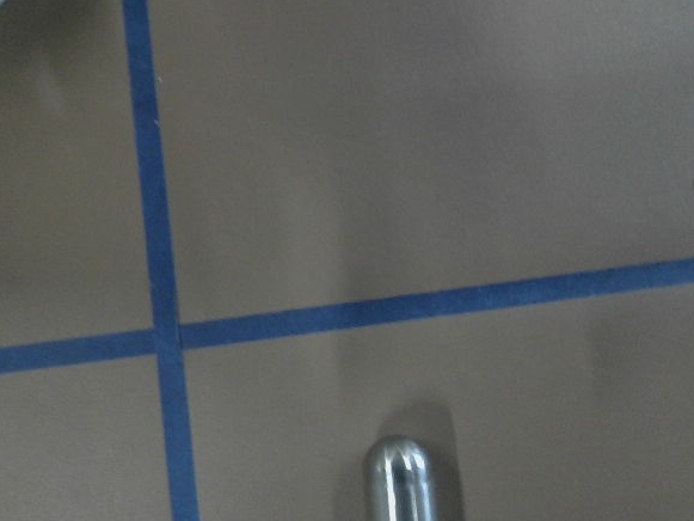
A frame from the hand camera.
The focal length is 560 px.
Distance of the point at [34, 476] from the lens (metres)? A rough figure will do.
approximately 0.20 metres

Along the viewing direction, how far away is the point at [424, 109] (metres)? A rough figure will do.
approximately 0.21 metres

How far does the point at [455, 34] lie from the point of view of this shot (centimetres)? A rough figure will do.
approximately 22 centimetres

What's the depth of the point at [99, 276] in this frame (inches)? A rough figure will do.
approximately 8 inches

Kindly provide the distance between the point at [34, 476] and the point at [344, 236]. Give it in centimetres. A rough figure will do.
approximately 14 centimetres

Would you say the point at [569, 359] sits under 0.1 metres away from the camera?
no

